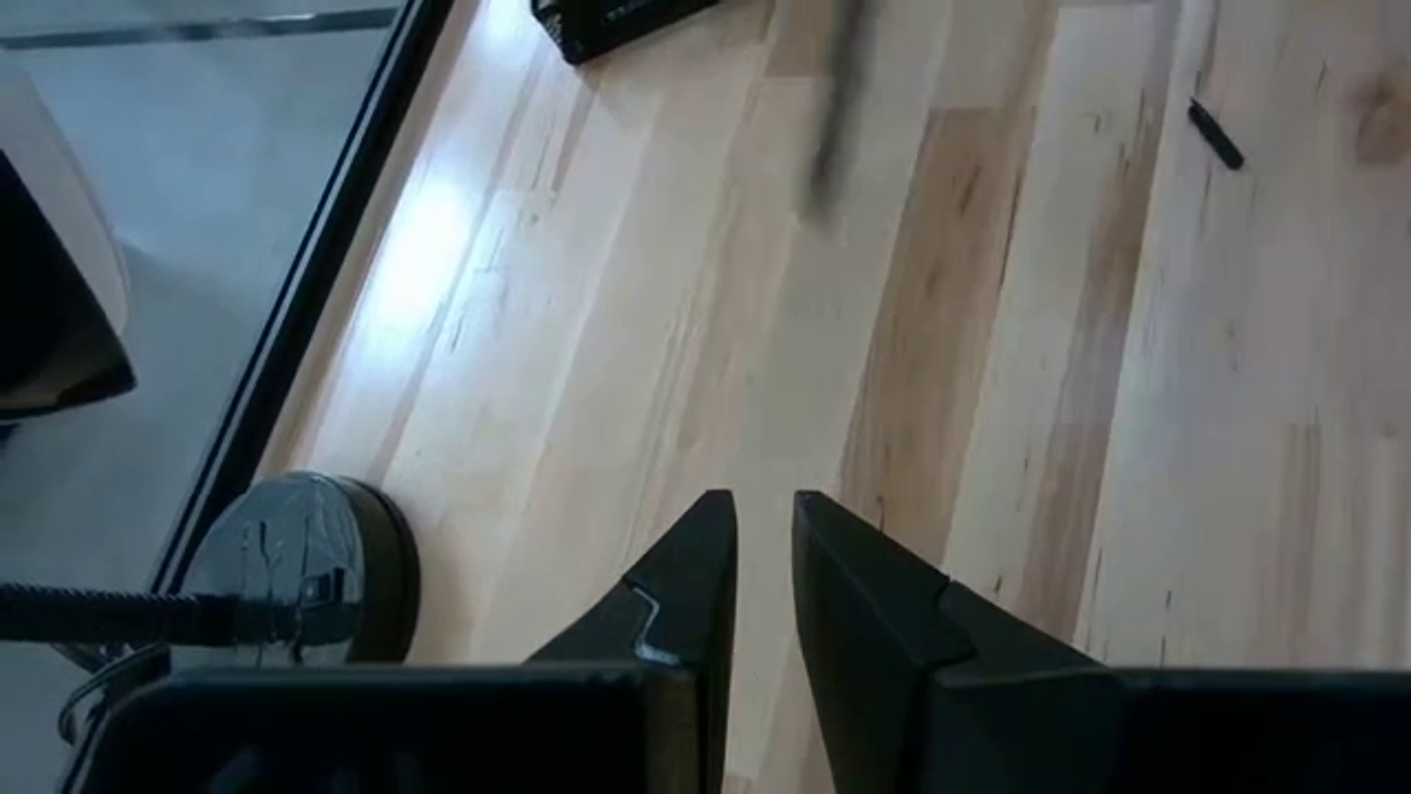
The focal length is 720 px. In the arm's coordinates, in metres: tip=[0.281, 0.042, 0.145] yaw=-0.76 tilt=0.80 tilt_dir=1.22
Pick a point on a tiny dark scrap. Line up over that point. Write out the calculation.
Tiny dark scrap: at (1202, 120)
Where the gripper would land: (915, 610)
Error right in the image ≈ 0.122 m
Error up in the image ≈ 0.169 m
Image right, in the arm's axes = (cos(yaw), sin(yaw)) = (cos(-0.76), sin(-0.76)) = (0.725, -0.689)
Image up, in the arm's axes = (-sin(yaw), cos(yaw)) = (0.689, 0.725)
Move = error right × image right + error up × image up = 0.122 × (0.725, -0.689) + 0.169 × (0.689, 0.725) = (0.205, 0.038) m
Target = tip + move = (0.281, 0.042) + (0.205, 0.038) = (0.486, 0.080) m
Distance to move = √(0.205² + 0.038²) = 0.208 m
Lined up to begin with (within 0.02 m)? 0.208 ≥ 0.02, so no
